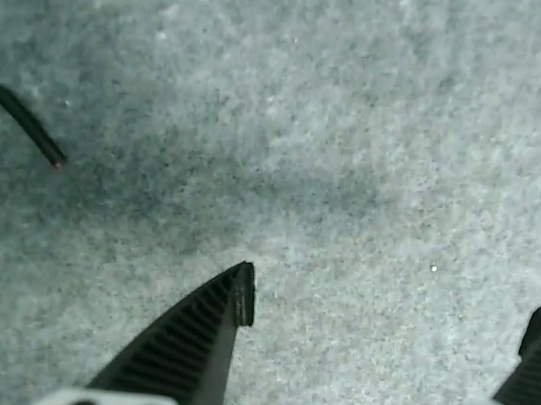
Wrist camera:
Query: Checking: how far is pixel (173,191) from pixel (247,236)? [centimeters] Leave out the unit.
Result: 3.3
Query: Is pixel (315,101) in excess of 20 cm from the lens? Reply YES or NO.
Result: NO.
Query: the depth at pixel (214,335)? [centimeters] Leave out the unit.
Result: 9.8
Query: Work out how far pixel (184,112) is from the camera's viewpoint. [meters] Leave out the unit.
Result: 0.147
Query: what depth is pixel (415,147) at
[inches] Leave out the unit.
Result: 5.8
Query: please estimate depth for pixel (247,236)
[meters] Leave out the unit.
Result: 0.156
